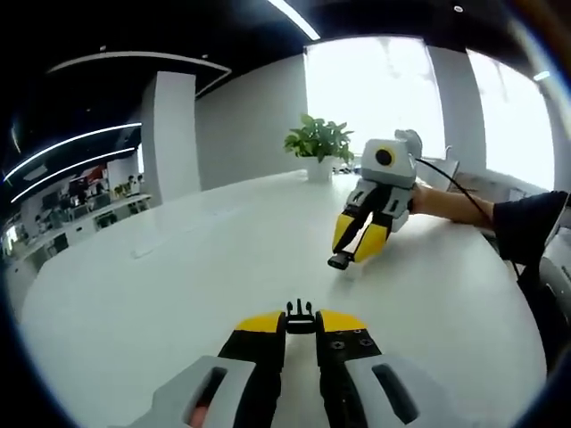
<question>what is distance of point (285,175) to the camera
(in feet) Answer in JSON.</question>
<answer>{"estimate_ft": 4.4}</answer>
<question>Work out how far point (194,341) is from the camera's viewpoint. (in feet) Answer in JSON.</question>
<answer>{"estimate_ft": 0.4}</answer>
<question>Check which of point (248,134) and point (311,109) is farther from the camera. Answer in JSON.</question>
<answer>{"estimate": "point (248,134)"}</answer>
